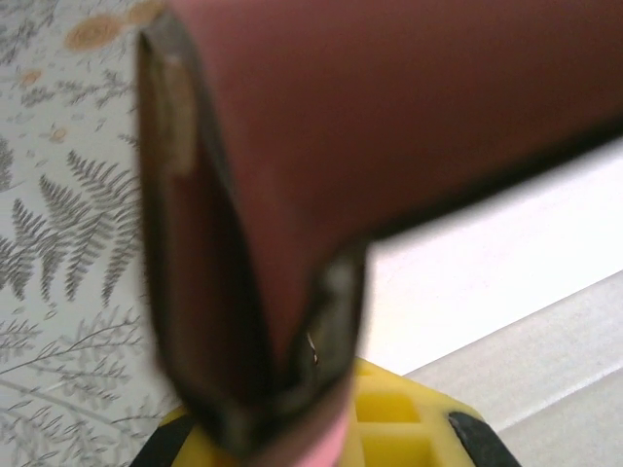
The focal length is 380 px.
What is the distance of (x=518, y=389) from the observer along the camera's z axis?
132 millimetres

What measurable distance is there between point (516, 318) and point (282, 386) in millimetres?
107

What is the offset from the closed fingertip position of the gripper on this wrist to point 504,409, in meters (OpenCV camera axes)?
(0.064, 0.026, 0.036)

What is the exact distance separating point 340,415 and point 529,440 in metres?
0.100

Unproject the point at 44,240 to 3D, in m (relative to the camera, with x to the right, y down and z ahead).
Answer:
(-0.136, 0.003, 0.189)

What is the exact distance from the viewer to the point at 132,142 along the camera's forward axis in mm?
213

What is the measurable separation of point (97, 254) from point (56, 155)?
3.07 inches

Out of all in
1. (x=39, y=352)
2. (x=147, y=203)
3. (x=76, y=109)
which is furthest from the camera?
(x=76, y=109)

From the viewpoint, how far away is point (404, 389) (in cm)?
7.1

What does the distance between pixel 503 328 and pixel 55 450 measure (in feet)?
0.578

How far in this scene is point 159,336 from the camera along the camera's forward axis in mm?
159

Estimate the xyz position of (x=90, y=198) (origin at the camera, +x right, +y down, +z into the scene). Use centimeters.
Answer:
(-11.8, -1.8, 19.8)

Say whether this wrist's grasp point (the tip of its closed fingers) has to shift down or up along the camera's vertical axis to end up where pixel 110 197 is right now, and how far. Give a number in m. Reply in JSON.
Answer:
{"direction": "up", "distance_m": 0.054}

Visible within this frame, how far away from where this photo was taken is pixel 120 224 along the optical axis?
7.40 inches

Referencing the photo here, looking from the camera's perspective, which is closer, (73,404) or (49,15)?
(73,404)

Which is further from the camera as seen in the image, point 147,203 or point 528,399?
point 147,203

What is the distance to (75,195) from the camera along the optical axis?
20.0cm

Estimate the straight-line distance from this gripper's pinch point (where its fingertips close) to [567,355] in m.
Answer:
0.100

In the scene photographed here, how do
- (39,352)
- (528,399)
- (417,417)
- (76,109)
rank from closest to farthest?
(417,417) < (528,399) < (39,352) < (76,109)

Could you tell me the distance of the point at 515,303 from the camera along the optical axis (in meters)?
0.145

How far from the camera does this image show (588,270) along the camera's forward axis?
148 mm

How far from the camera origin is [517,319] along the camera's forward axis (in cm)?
14.2

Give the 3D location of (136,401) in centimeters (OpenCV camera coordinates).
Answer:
(-7.0, 6.6, 14.8)

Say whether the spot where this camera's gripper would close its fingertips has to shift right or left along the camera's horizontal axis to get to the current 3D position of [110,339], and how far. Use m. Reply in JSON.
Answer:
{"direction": "left", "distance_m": 0.089}

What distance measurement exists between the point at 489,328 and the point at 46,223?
0.215m

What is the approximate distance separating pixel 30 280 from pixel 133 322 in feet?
0.202

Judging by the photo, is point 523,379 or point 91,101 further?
point 91,101
